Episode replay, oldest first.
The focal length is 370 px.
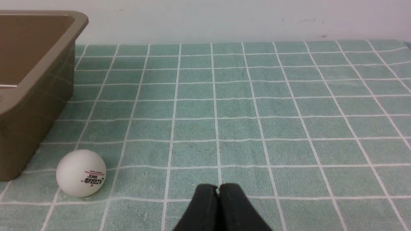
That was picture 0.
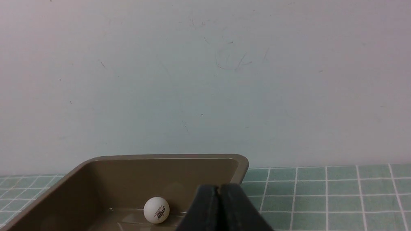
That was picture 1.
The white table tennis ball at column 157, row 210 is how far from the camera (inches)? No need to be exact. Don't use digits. Twenty-two inches.
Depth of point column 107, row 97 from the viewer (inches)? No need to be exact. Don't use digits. Twenty-eight inches.
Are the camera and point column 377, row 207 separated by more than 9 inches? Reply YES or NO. NO.
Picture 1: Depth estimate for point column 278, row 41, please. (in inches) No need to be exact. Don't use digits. Twenty-two inches.
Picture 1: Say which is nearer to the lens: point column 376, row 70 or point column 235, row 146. Point column 376, row 70.
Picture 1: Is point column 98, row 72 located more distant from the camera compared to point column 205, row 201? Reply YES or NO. YES.
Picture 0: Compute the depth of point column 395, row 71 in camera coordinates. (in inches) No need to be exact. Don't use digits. Twenty inches.
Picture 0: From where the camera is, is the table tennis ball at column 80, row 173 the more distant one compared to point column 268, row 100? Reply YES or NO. NO.
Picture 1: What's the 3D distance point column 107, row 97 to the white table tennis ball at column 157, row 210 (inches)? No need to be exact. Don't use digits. Ten inches.
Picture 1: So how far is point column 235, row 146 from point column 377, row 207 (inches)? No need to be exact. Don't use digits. Twenty-three inches.
